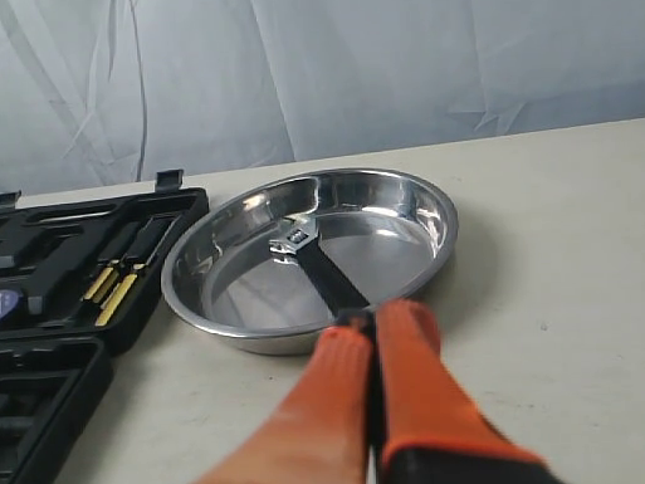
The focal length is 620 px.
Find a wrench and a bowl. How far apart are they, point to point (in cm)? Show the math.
Wrench: pixel (316, 265), depth ≈ 51.1 cm
Bowl: pixel (399, 226), depth ≈ 54.3 cm
Offset in the image plane ≈ 7.6 cm
Depth offset = 54.3 - 51.1 = 3.2 cm
Total distance = √(offset in the image plane² + depth offset²) = √(7.6² + 3.2²) = 8.2 cm
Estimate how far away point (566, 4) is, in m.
0.666
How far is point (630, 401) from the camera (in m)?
0.344
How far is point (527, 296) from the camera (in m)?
0.434
